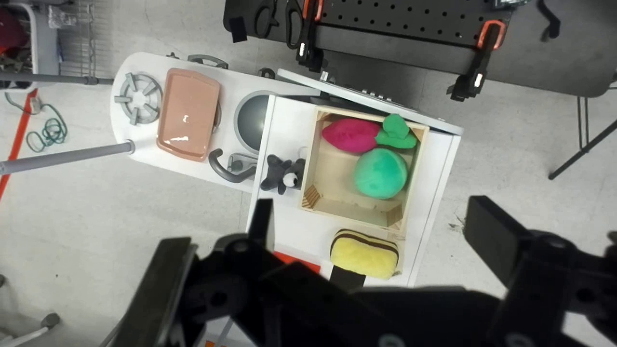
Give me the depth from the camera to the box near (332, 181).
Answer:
50 centimeters
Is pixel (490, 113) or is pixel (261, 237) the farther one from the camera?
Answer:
pixel (490, 113)
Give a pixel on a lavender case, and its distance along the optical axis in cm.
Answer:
not in frame
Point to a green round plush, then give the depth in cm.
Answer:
(380, 173), 41 centimeters
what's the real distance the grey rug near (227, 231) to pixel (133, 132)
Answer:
not visible
